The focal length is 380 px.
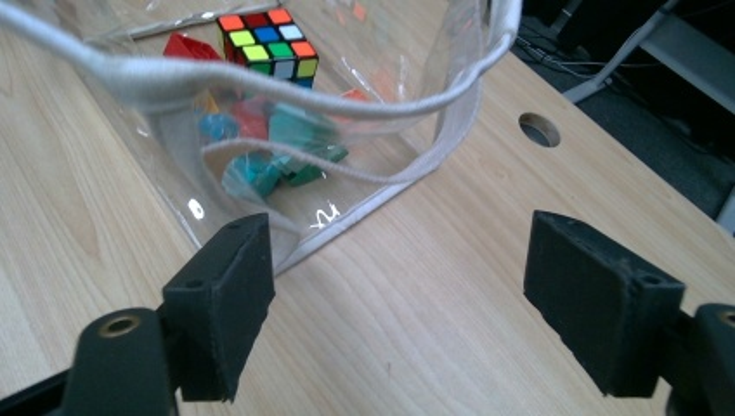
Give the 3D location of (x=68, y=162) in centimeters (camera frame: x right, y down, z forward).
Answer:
(-19.4, -3.0, 24.3)

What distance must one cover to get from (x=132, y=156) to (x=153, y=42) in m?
0.123

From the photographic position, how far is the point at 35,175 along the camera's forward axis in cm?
23.3

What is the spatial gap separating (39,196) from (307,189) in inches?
6.45

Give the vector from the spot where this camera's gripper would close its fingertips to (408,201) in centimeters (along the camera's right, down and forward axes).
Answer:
(2.4, -1.2, 18.8)

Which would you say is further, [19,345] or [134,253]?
[134,253]

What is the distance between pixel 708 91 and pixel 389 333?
1.923 m

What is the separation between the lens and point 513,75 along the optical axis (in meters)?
0.443

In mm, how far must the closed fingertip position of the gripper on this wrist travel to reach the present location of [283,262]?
142

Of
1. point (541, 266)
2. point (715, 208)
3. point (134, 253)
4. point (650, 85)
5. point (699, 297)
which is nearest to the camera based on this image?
point (541, 266)

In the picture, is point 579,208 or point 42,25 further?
point 579,208

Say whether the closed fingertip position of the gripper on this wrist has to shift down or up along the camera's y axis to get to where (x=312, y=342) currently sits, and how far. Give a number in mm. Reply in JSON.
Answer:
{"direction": "down", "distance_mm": 74}

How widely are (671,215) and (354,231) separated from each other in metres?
0.339

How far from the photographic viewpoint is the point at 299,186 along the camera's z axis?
280 mm

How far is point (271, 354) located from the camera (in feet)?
0.707

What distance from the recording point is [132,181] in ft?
0.814

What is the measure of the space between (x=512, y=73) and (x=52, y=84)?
44.0 centimetres

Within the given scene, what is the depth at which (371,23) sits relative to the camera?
0.422 m

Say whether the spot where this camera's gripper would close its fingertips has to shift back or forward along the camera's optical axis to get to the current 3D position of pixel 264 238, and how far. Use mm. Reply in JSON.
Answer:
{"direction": "back", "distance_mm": 21}

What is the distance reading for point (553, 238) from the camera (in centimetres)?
8.4

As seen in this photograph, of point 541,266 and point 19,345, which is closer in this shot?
point 541,266

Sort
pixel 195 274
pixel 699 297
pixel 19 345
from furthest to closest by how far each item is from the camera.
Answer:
pixel 699 297
pixel 19 345
pixel 195 274

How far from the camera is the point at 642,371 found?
0.067 meters

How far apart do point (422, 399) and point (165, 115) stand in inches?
8.28

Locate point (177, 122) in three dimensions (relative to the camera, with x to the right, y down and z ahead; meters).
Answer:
(-0.042, -0.019, 0.084)

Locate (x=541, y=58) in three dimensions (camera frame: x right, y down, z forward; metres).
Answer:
(0.820, -0.706, 1.763)

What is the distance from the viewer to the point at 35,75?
0.272m
